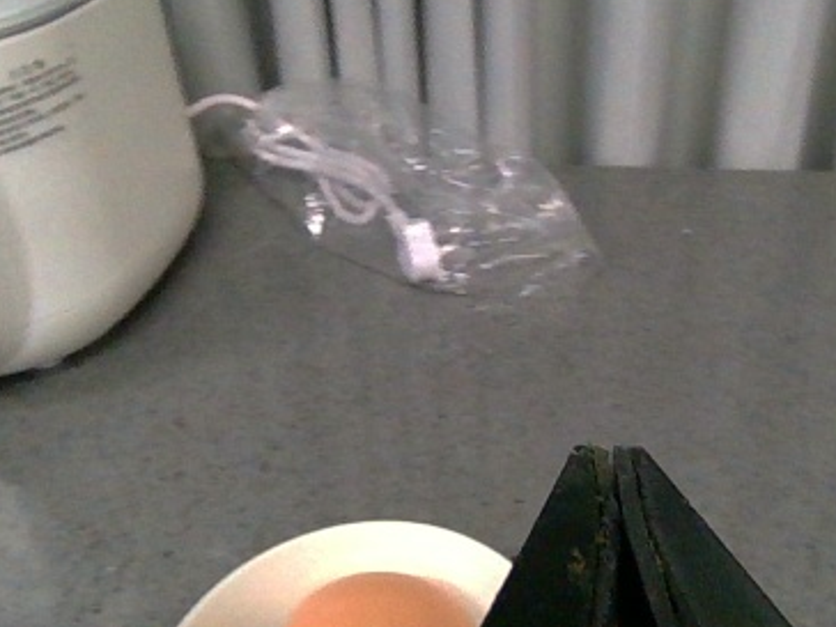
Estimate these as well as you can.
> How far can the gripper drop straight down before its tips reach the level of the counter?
204 mm
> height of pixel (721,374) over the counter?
0 mm
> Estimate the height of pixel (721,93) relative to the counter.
45 mm
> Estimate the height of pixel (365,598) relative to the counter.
43 mm
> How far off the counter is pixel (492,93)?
51 mm
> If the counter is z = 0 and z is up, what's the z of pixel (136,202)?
71 mm
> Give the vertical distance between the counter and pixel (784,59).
78 mm
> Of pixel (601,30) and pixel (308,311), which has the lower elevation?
pixel (308,311)
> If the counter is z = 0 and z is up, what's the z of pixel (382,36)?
89 mm
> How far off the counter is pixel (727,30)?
88 mm
